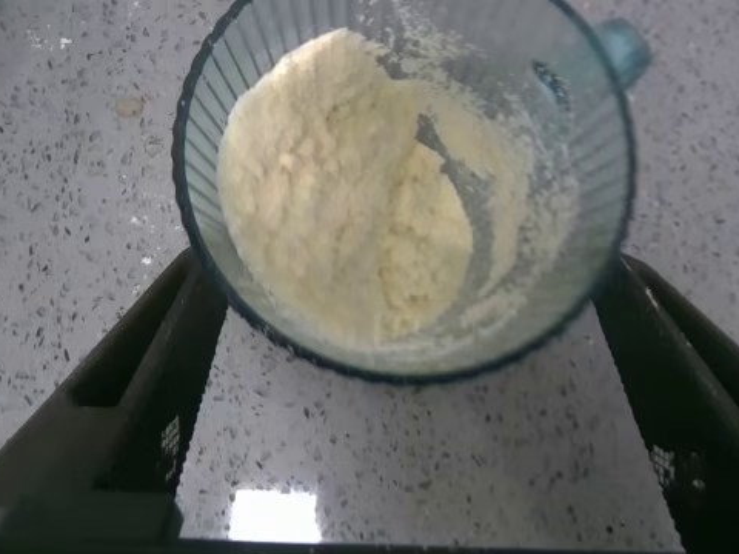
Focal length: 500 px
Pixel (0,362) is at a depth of 18.4 centimetres.
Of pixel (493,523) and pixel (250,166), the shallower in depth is pixel (250,166).
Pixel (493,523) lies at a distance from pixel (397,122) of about 15.1 centimetres.
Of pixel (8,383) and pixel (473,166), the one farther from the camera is pixel (8,383).
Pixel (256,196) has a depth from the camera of 10.8 centimetres.
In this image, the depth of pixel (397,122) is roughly 11.7 centimetres.
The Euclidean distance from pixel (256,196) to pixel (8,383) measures 14.5 centimetres.
